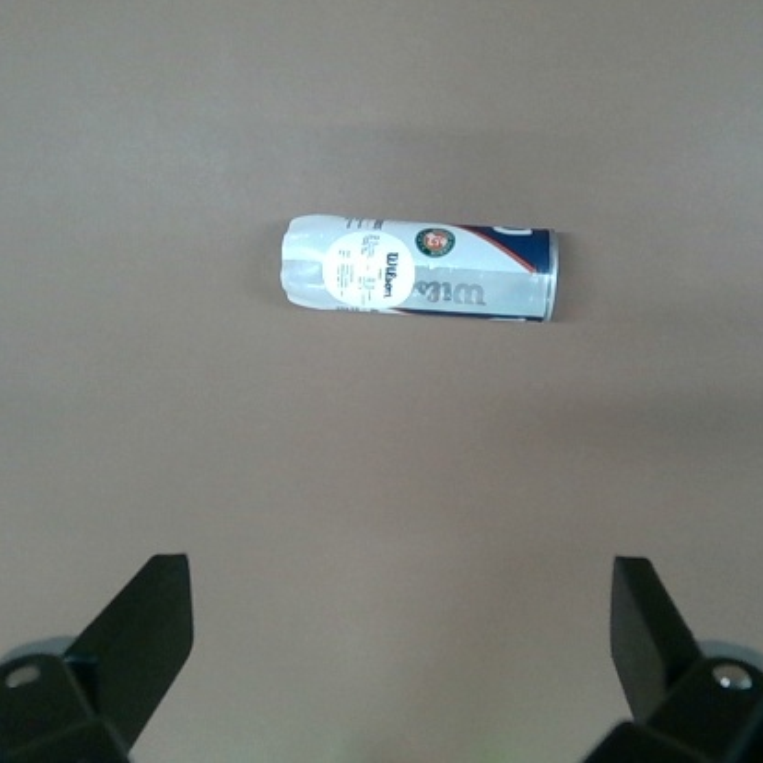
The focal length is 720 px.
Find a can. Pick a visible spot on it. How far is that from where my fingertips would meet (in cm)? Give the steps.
Where the fingertips would meet: at (401, 598), depth ≈ 16.4 cm
Can: at (343, 264), depth ≈ 54.1 cm
Forward = object depth − fingertip depth = 54.1 − 16.4 = 37.7 cm
Right of the fingertips ≈ -6.7 cm
Down from the fingertips ≈ -11.1 cm
Straight-line distance = √(forward² + right² + down²) = √(37.7² + (-6.7)² + (-11.1)²) = 39.9 cm
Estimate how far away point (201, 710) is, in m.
0.678
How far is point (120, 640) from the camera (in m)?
0.119
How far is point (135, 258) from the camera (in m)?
0.612
